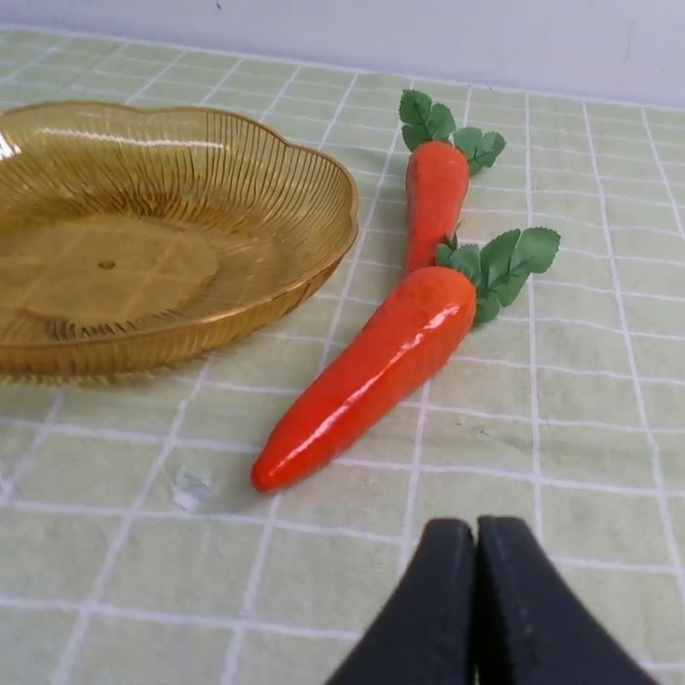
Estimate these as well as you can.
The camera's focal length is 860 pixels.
narrower than 90 mm, the carrot at 448,298?
Yes.
